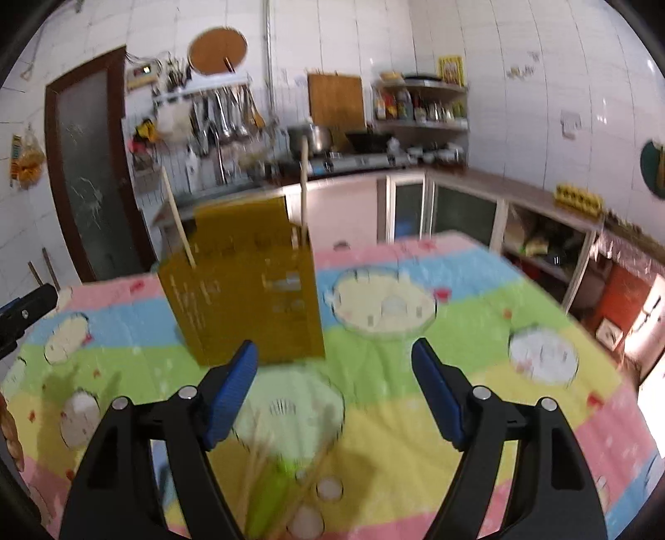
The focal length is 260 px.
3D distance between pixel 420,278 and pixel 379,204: 115 cm
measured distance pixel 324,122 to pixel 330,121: 4 cm
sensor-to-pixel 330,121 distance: 156 cm
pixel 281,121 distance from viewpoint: 141 cm
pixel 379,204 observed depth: 144 cm
